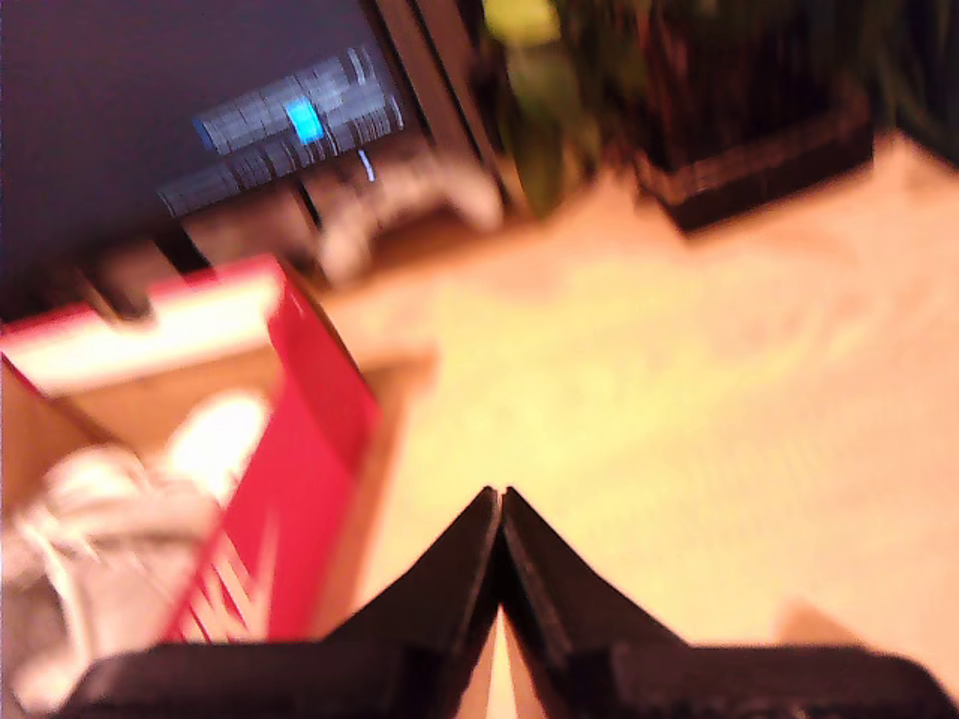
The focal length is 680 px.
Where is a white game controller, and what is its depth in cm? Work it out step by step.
Pixel: (405, 187)
Edge pixels: (323, 229), (484, 172)
Size in the image = √((484 − 323)² + (229 − 172)²) = 171 px
True size ≈ 13.9 cm
Depth = focal length × true size ÷ size in the image = 680 × 13.9 ÷ 171 = 55.3 cm
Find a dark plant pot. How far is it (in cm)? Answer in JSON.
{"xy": [717, 187], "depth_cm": 39.4}
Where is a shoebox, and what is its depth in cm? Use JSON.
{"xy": [87, 381], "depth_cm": 42.9}
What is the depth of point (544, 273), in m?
0.459
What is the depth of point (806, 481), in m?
0.271
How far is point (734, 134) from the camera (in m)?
0.460
